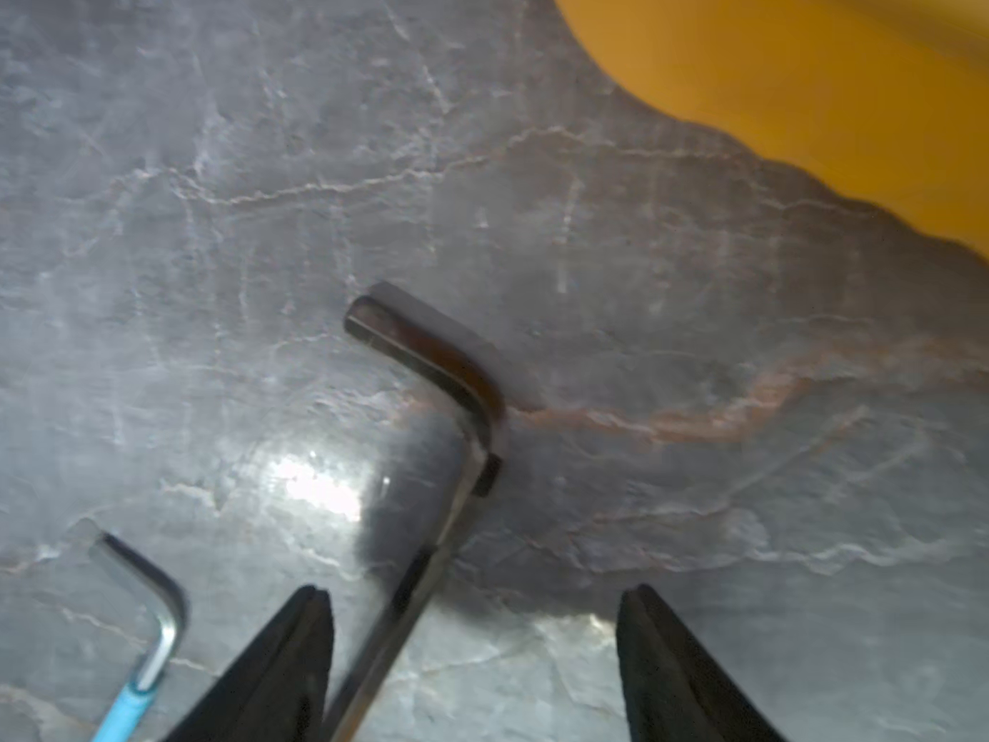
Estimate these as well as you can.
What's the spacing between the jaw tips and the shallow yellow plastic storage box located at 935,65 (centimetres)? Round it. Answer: approximately 13 centimetres
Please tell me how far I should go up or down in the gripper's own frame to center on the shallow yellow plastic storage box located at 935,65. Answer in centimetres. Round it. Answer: up 9 centimetres
